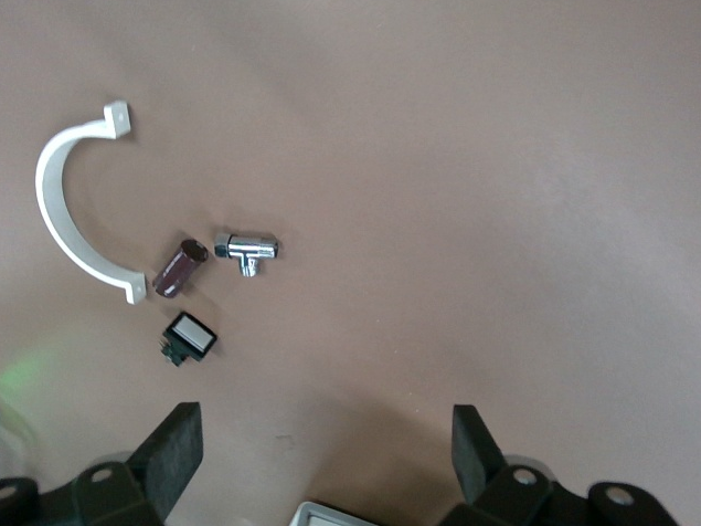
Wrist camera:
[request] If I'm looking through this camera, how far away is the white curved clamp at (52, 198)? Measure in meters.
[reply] 0.420 m
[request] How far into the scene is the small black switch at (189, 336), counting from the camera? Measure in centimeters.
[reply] 45.6 cm
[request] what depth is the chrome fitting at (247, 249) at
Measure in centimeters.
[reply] 40.3 cm
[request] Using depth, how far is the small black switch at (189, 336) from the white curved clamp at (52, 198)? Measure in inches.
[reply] 7.5 in
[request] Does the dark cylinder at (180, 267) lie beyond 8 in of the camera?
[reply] yep
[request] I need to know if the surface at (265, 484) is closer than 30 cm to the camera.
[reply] nope
